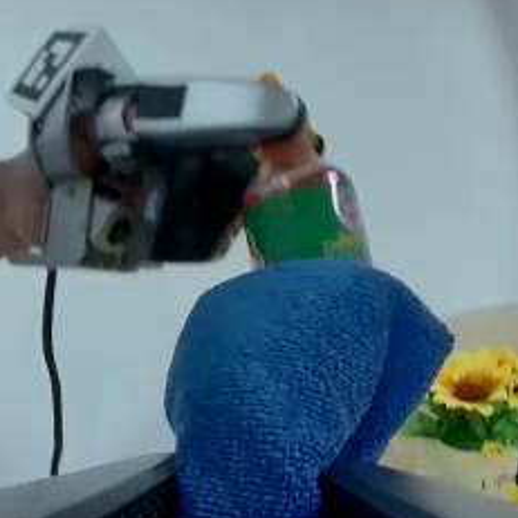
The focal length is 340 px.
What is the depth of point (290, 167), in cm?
14.3
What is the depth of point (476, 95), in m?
0.891
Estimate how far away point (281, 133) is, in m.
0.138
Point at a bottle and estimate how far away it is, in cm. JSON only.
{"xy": [299, 209], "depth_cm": 13.6}
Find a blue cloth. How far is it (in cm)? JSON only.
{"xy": [299, 366], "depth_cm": 8.5}
